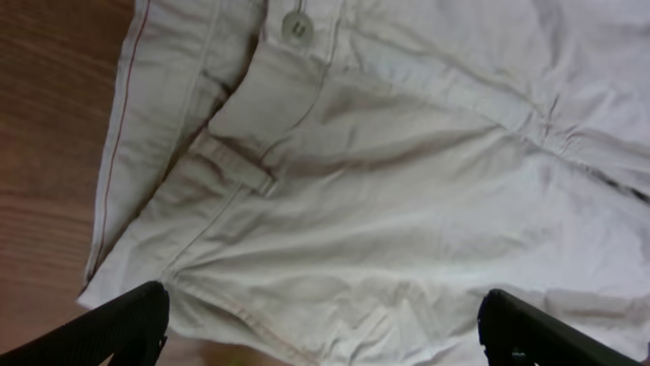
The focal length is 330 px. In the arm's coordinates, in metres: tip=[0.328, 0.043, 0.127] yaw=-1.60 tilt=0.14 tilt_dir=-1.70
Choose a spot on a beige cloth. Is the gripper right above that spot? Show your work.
Beige cloth: at (384, 187)
Where the gripper would land: (297, 142)
Gap right in the picture ≈ 0.062 m
Gap up in the picture ≈ -0.037 m
Picture right, in the arm's axes = (cos(yaw), sin(yaw)) = (cos(-1.60), sin(-1.60)) = (-0.029, -1.000)
Picture up, in the arm's axes = (-sin(yaw), cos(yaw)) = (1.000, -0.029)
Move = gap right × picture right + gap up × picture up = 0.062 × (-0.029, -1.000) + (-0.037) × (1.000, -0.029) = (-0.039, -0.061) m
Goal = tip + move = (0.328, 0.043) + (-0.039, -0.061) = (0.289, -0.018) m
Distance to move = √((-0.039)² + (-0.061)²) = 0.072 m
Lined up (within 0.02 m)? 0.072 ≥ 0.02, so no
